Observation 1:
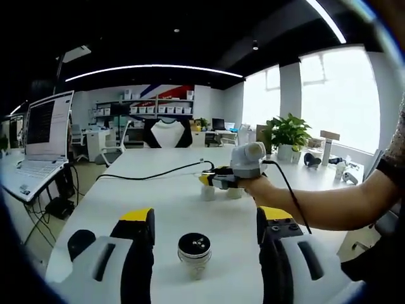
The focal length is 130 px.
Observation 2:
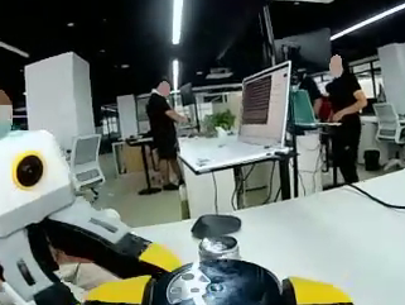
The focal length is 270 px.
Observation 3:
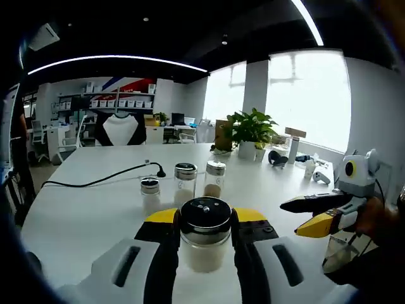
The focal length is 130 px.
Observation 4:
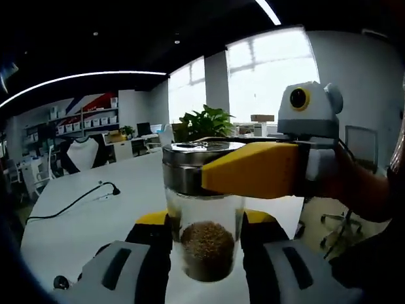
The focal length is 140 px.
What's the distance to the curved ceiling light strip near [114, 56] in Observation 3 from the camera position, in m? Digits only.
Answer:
2.114
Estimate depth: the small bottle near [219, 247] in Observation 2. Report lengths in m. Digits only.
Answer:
0.269
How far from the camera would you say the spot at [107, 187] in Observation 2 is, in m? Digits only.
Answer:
4.611
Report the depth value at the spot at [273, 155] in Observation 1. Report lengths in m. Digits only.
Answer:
1.023
